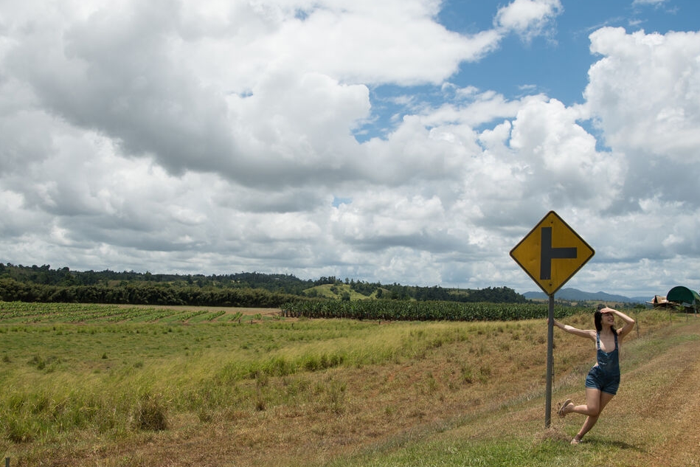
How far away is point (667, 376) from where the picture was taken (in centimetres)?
1130

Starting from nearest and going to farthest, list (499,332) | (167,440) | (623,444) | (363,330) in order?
1. (623,444)
2. (167,440)
3. (499,332)
4. (363,330)

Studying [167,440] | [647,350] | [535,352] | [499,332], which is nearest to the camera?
[167,440]

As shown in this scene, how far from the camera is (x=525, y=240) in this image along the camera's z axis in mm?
7219

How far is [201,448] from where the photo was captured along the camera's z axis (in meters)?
11.0

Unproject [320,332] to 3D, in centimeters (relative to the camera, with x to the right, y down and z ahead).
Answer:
(-326, 1108, 5880)

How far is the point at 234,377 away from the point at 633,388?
46.3 ft

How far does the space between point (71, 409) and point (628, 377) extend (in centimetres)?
1358

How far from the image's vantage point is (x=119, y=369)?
26.0 metres

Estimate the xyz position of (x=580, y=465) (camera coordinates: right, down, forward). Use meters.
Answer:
(2.38, 2.40, 5.38)

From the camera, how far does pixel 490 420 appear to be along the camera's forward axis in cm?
958

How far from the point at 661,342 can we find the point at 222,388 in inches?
678

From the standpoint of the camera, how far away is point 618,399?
31.1 ft

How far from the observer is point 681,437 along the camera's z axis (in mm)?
6523

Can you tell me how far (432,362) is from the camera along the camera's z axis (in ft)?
74.3

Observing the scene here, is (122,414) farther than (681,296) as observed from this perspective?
No

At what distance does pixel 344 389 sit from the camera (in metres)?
17.7

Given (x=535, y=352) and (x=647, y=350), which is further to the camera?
(x=535, y=352)

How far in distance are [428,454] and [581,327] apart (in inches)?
1256

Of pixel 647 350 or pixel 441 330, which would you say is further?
pixel 441 330

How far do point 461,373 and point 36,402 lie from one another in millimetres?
13602

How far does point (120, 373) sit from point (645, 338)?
2326 cm

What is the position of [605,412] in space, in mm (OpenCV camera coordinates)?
(4164, 2918, 8499)
